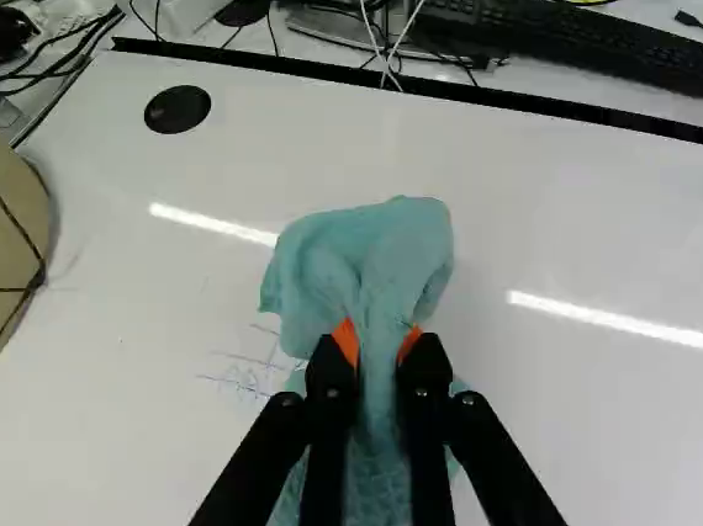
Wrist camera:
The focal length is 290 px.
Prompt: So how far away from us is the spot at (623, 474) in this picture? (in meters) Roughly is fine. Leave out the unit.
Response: 0.22

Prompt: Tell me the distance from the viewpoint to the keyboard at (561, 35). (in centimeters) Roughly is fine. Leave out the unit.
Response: 39

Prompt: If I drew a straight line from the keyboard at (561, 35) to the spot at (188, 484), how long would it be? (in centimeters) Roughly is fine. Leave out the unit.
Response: 68

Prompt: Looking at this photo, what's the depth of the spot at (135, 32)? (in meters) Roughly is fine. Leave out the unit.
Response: 0.49

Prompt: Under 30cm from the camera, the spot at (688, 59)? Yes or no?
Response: No

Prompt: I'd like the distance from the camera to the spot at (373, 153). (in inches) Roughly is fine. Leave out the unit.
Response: 15

